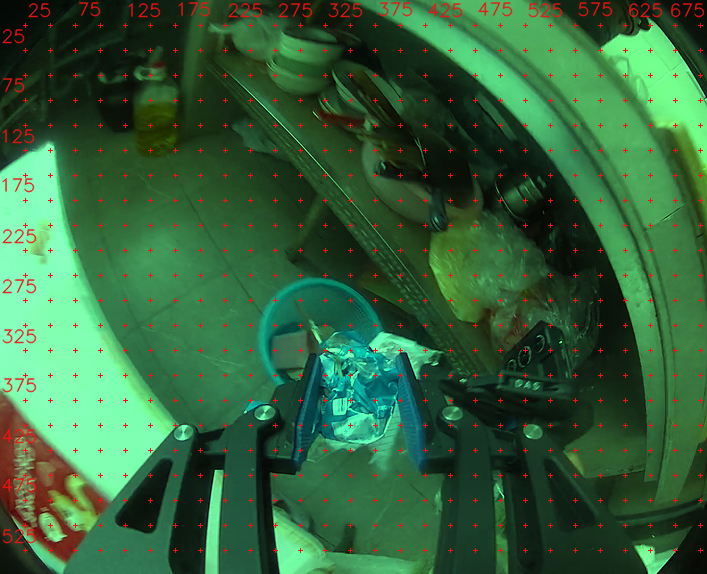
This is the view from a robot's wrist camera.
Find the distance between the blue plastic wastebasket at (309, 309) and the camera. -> 606mm.
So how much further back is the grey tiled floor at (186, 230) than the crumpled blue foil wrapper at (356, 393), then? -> 519mm.
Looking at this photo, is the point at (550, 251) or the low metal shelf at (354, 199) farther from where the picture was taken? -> The point at (550, 251).
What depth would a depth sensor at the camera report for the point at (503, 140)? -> 493mm.
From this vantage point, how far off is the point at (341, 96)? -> 471mm.
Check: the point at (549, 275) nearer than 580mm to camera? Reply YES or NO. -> YES.
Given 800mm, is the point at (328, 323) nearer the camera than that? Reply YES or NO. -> YES.
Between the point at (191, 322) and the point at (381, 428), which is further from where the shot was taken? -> The point at (191, 322).
